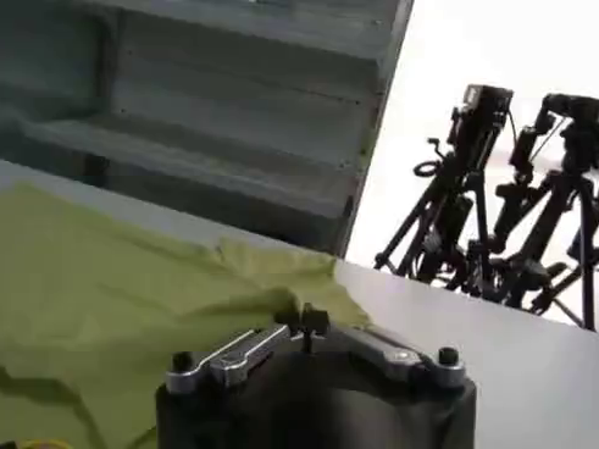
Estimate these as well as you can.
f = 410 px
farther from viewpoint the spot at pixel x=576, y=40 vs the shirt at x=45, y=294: spot at pixel x=576, y=40
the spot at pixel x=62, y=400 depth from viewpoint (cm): 24
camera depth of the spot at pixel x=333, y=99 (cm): 123
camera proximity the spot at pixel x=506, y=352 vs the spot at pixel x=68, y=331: spot at pixel x=68, y=331
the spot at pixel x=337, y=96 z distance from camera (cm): 123
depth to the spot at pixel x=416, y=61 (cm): 130
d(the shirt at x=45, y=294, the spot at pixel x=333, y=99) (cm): 105
